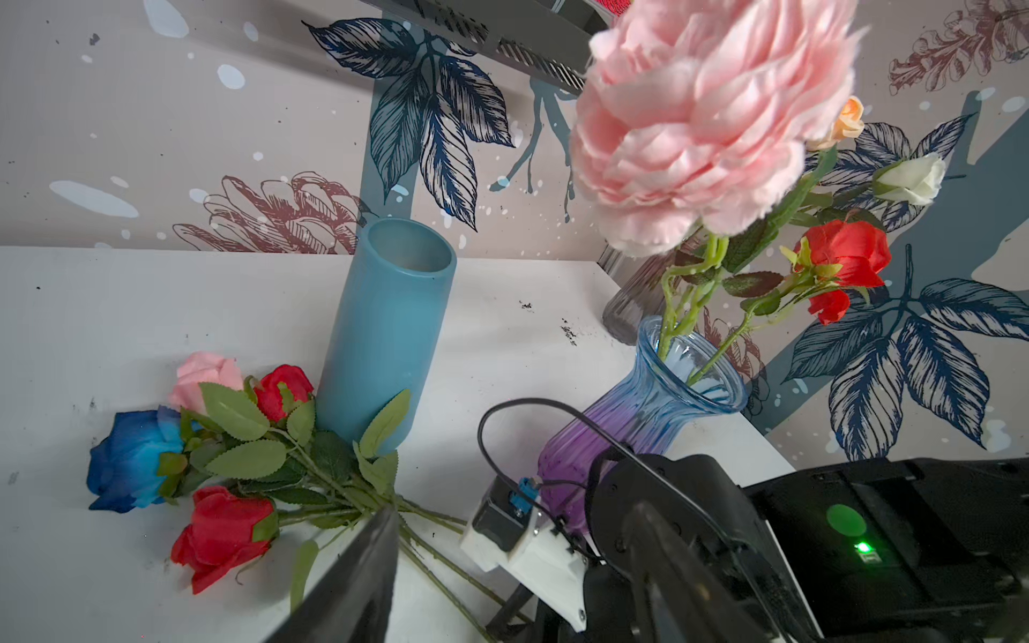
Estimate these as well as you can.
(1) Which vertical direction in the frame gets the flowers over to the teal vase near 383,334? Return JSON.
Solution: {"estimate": "up"}
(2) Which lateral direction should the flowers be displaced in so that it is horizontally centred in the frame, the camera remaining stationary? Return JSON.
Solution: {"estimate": "right"}
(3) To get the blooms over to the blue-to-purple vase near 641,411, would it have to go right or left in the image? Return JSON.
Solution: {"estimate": "right"}
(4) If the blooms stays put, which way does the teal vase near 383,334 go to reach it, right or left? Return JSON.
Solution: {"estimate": "left"}
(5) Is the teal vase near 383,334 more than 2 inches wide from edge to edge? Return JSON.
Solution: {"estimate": true}
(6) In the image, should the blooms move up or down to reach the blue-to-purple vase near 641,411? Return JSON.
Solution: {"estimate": "up"}
